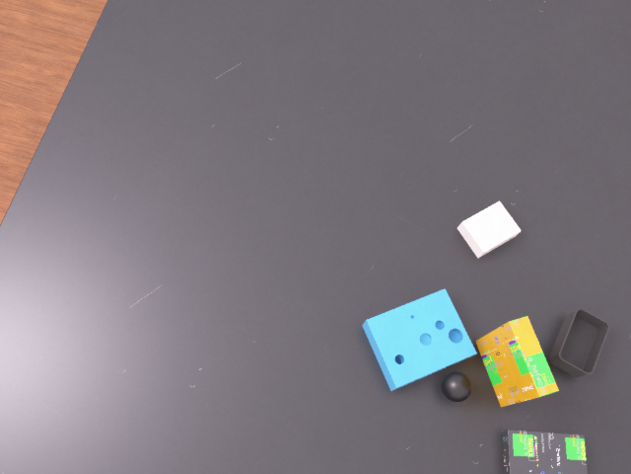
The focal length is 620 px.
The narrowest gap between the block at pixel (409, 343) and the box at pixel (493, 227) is 0.09 m.
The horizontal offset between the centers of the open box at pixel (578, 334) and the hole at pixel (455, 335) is 0.18 m.
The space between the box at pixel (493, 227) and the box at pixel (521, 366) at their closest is 0.12 m.
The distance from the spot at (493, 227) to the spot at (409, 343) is 0.22 m.
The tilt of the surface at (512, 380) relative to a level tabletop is 90°.
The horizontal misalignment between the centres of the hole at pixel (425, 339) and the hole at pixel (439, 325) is 0.03 m.
